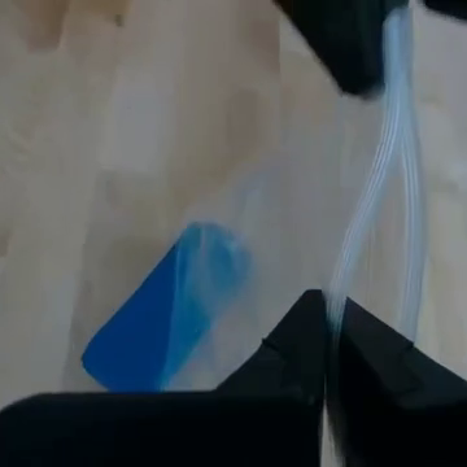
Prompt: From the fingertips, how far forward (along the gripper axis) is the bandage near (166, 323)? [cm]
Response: about 11.6 cm

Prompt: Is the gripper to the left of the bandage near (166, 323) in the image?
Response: no

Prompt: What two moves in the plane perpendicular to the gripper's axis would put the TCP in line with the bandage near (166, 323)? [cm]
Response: left 7.9 cm / down 7.9 cm

